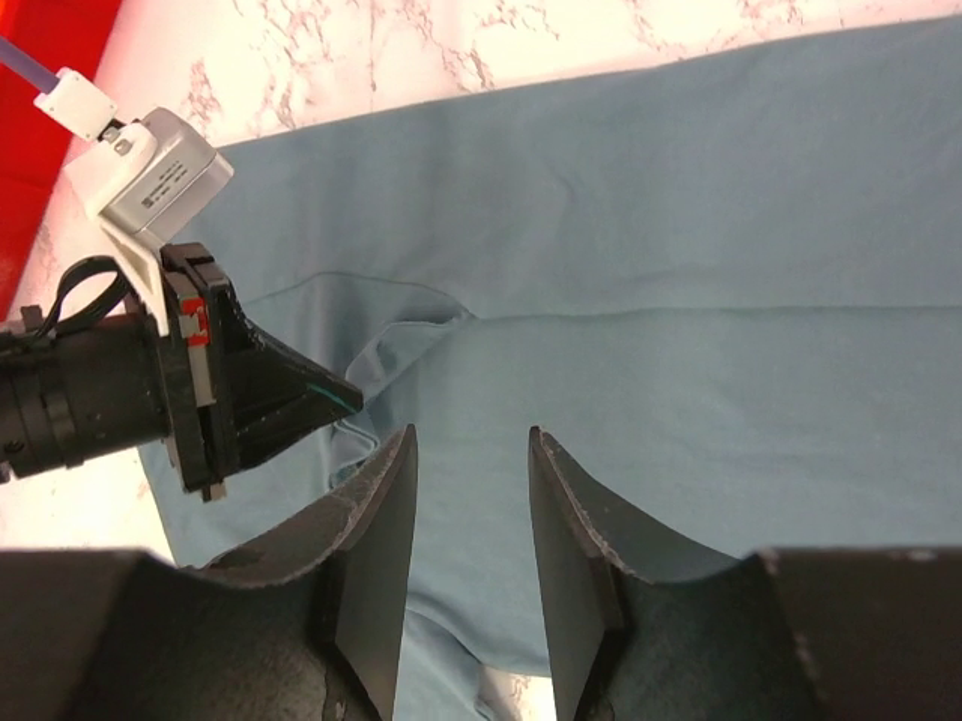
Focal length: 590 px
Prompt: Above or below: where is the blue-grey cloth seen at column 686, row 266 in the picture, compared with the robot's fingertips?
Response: above

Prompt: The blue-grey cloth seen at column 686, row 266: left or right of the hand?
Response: right

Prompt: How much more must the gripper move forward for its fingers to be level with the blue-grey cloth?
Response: 0.174 m

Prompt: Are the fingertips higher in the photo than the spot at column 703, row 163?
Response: no

